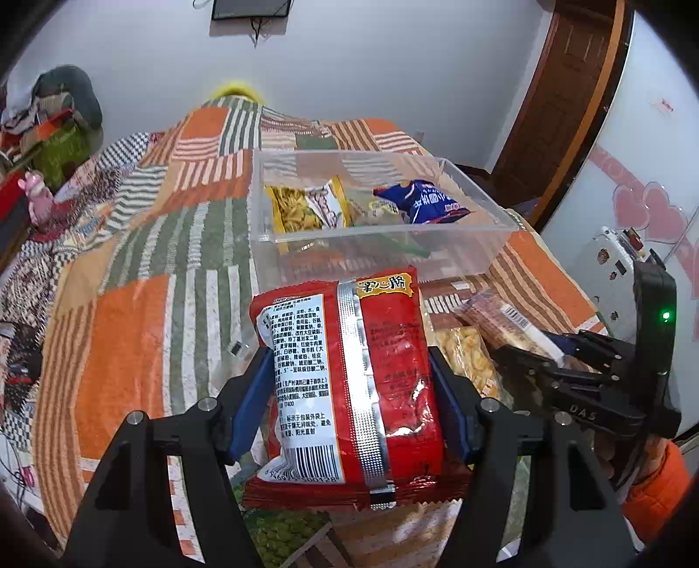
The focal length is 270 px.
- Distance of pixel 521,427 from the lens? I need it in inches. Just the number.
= 2.5
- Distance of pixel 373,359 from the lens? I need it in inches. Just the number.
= 3.9
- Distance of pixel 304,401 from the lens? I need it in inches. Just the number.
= 3.5
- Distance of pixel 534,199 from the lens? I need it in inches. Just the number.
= 57.2
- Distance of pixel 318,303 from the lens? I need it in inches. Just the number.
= 4.7
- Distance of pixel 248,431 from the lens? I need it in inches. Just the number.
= 3.0
